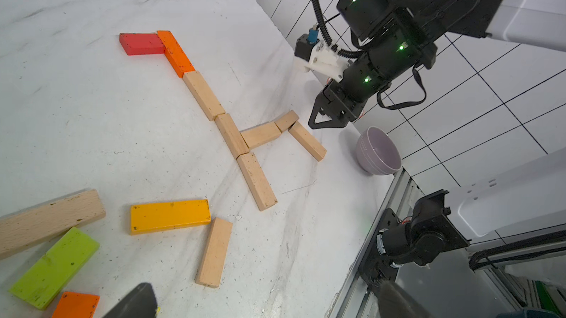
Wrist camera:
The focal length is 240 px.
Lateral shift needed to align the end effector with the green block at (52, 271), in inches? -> left 7.3 in
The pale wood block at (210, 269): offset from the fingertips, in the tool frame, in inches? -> left 2.3 in, then down 5.8 in, then forward 5.2 in
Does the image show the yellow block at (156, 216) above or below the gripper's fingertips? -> above
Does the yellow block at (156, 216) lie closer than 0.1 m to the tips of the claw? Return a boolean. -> false
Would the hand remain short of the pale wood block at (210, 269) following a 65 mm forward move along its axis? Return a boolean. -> true
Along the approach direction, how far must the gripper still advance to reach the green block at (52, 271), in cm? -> around 8.4 cm
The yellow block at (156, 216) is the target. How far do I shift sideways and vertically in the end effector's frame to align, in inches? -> left 4.7 in, then down 3.6 in
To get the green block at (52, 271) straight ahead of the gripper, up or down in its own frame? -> down
